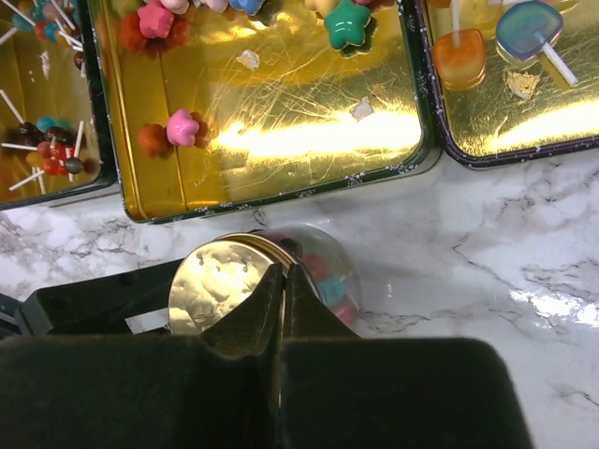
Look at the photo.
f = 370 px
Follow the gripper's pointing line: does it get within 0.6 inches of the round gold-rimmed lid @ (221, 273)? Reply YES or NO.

NO

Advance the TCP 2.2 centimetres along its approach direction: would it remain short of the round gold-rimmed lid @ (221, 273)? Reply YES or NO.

NO

